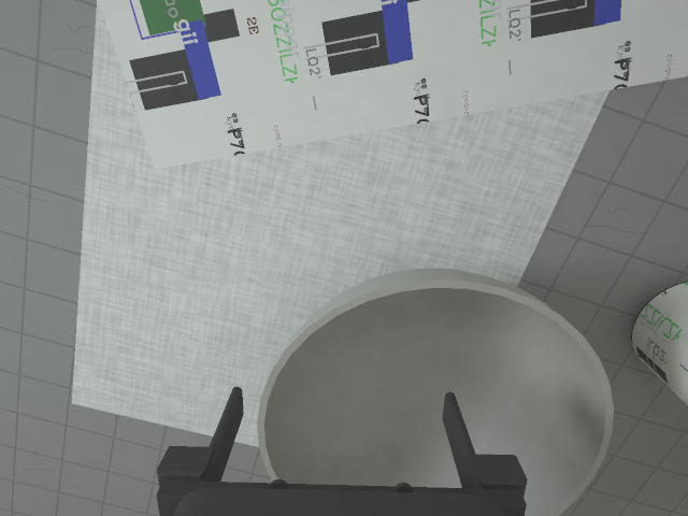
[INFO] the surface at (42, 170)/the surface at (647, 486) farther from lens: The surface at (647, 486)
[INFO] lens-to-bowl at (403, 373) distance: 241 millimetres
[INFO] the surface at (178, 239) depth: 220 millimetres
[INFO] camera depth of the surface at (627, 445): 261 millimetres
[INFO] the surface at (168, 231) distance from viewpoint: 219 millimetres
